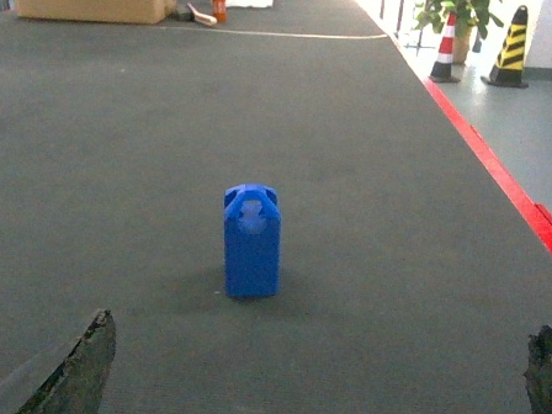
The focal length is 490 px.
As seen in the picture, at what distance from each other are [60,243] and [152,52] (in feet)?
2.733

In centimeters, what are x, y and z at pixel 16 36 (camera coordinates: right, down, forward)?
(-70.8, -46.6, 130.9)

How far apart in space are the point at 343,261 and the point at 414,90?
25.29 inches

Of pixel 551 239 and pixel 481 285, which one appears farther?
pixel 551 239

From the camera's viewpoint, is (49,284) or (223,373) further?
(49,284)

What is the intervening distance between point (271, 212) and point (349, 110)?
21.32 inches

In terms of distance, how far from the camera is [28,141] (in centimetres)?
69.5

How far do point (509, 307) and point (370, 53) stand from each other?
0.972m

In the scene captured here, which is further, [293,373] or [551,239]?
[551,239]

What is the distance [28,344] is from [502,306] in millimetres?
384

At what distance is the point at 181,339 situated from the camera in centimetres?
37.6

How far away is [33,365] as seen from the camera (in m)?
0.082

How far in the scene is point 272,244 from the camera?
0.395 meters

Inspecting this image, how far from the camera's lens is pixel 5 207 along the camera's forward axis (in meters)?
0.532

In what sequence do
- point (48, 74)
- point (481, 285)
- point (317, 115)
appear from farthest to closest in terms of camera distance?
point (48, 74)
point (317, 115)
point (481, 285)

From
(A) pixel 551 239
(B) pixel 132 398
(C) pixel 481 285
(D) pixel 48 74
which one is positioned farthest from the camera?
(D) pixel 48 74

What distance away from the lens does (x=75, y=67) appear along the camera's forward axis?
1.050 m

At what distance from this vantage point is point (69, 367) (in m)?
0.083

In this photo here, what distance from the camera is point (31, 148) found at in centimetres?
67.4

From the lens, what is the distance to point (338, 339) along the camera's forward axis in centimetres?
38.4

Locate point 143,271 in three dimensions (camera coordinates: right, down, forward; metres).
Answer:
(-0.120, 0.058, 0.444)

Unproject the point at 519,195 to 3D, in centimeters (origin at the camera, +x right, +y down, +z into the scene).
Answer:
(29.9, -1.5, 61.0)

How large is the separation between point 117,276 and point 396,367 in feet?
0.804
